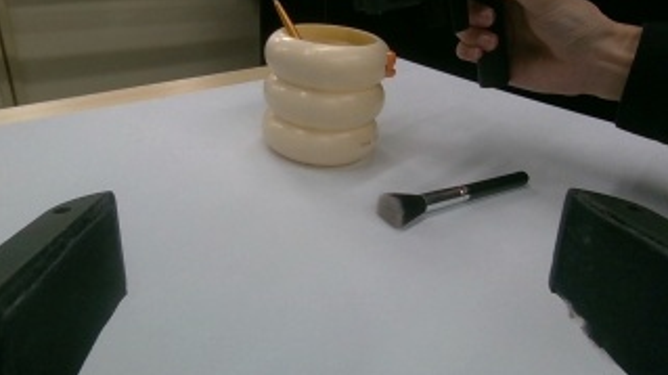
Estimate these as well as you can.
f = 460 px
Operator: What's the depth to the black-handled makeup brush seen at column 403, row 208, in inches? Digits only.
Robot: 12.1
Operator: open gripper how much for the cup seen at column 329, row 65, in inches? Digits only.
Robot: 3.8
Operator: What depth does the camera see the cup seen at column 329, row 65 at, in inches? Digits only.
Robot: 13.1
